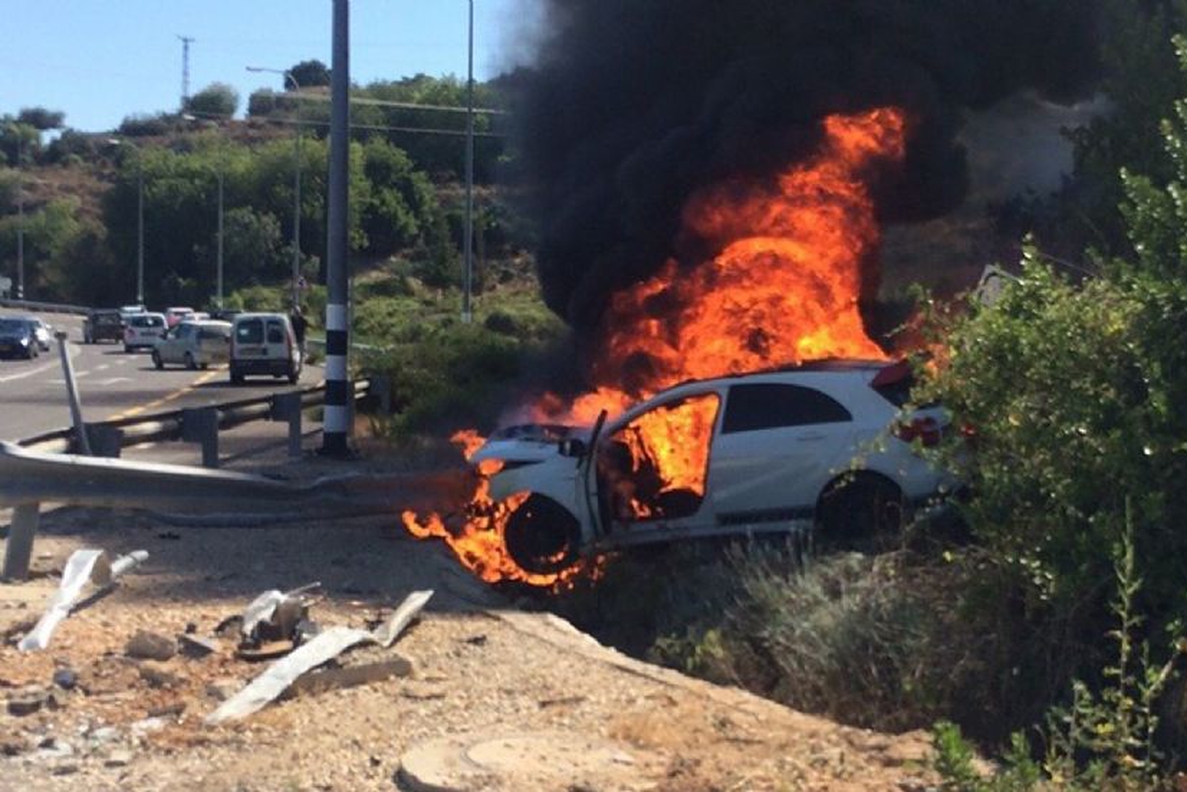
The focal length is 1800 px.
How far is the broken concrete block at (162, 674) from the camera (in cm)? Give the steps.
Edge pixels: (137, 666), (182, 682)
True size ≈ 21.9 cm
Size in pixels = √((182 - 137)² + (682 - 666)²) = 48 px
Depth = focal length × true size / size in pixels = 1800 × 21.9 / 48 = 821.2 cm
